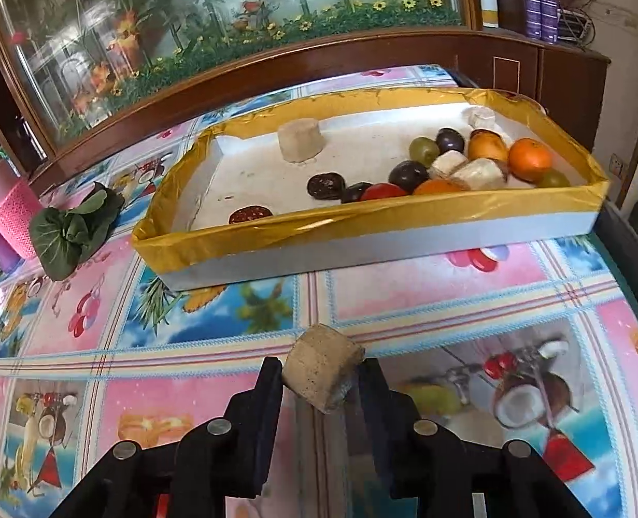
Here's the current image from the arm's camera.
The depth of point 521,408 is 0.106 metres.
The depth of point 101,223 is 0.283 metres.
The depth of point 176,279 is 0.181 metres.
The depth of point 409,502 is 0.093 metres.
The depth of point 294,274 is 0.185 metres.
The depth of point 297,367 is 0.113 metres.
